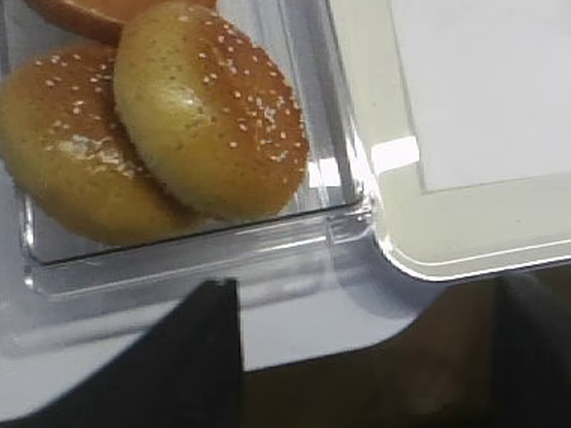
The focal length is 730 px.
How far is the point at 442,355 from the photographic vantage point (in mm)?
1104

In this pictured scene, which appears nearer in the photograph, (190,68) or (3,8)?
(190,68)

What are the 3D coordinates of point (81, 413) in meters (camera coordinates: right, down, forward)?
(-0.021, 0.021, 0.080)

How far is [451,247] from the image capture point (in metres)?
0.322

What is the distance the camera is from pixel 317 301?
1.087 ft

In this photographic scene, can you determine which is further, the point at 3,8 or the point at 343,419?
the point at 343,419

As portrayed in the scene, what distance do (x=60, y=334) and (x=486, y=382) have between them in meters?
0.881

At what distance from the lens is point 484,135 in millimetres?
339

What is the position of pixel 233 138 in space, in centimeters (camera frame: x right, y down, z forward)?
(-1.9, -2.8, 27.4)

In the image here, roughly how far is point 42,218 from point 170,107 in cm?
7.0

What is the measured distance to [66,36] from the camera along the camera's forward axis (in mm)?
315

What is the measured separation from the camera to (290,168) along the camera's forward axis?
0.975 ft

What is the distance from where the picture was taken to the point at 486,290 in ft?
3.679

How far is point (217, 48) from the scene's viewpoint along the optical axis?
0.938ft

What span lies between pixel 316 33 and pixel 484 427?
811 mm

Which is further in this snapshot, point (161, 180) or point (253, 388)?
point (253, 388)

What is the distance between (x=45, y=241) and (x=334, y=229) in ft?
0.360

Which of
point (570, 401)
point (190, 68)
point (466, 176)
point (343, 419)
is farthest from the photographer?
point (343, 419)

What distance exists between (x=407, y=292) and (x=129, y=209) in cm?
12.8

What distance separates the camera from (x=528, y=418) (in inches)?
3.91

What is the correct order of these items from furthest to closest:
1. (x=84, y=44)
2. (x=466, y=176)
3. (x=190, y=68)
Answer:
(x=466, y=176)
(x=84, y=44)
(x=190, y=68)

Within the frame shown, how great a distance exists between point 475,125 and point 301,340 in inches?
5.06

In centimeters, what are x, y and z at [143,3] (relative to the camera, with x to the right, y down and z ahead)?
(-5.9, -8.8, 31.5)
